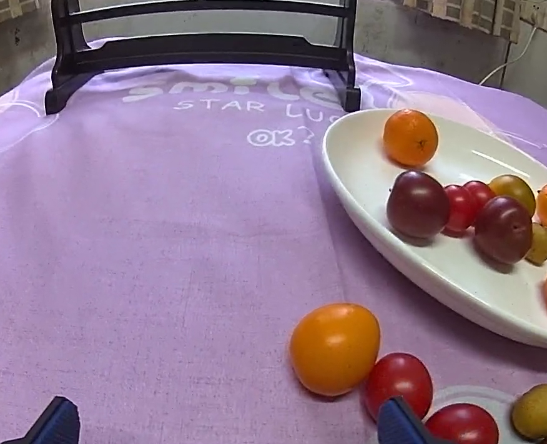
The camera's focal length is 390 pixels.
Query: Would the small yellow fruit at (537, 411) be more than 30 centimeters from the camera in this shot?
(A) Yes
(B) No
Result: (B) No
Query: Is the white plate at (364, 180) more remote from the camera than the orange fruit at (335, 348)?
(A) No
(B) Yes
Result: (B) Yes
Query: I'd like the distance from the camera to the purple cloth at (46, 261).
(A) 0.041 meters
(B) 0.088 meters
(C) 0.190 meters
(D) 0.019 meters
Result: (C) 0.190 meters
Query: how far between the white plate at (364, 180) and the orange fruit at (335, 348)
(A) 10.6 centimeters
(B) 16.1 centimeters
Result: (B) 16.1 centimeters
